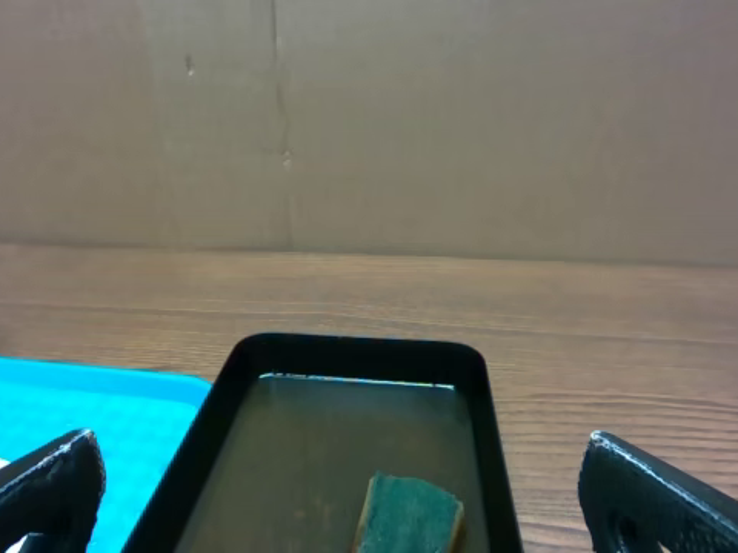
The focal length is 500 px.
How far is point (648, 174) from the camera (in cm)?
54.0
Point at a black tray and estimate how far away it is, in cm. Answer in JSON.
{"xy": [311, 354], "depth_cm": 39.1}
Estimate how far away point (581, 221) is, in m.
0.57
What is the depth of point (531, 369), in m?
0.41
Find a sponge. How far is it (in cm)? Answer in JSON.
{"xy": [408, 515], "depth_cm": 25.2}
